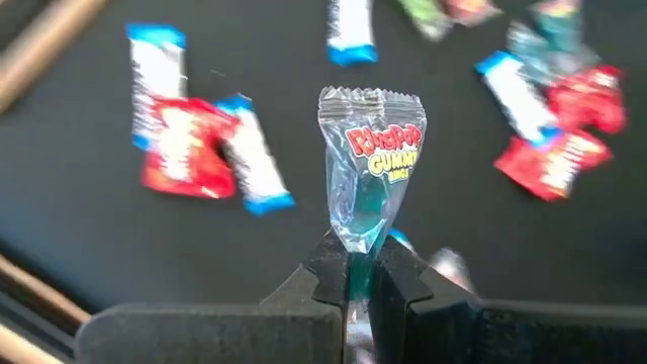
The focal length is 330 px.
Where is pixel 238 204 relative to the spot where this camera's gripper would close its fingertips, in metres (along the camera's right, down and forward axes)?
(-0.083, -0.002, 0.164)

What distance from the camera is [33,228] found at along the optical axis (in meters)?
0.25

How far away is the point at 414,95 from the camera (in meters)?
0.29

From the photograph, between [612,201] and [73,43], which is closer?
[73,43]

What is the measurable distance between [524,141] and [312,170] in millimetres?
205

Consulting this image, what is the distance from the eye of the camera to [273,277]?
0.28 m

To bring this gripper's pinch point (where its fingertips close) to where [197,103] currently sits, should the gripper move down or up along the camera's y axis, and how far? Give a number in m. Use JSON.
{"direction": "up", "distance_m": 0.081}

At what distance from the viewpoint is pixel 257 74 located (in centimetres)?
27.0

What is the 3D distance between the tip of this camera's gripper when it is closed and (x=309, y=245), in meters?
0.18

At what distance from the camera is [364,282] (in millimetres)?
88

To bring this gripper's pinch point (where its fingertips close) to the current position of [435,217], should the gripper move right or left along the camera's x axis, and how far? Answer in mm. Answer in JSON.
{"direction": "right", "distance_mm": 92}

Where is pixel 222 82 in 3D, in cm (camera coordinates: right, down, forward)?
(-8.4, -8.3, 26.6)

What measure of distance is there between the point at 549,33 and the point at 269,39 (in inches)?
10.22

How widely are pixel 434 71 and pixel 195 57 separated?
205 mm

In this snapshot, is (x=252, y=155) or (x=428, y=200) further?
(x=428, y=200)

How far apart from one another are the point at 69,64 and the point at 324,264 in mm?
281

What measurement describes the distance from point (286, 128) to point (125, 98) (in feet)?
0.42

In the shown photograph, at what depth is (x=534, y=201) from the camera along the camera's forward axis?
0.32m

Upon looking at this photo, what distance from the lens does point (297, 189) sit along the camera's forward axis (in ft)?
0.93

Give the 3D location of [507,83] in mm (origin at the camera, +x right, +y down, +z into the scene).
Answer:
(168, -93, 299)

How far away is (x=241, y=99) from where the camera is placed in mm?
266

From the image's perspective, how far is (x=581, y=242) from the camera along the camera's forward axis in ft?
1.10

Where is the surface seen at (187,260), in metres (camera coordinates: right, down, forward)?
(-0.114, 0.062, 0.270)

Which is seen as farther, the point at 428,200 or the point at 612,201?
the point at 612,201

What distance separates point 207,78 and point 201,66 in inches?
0.41
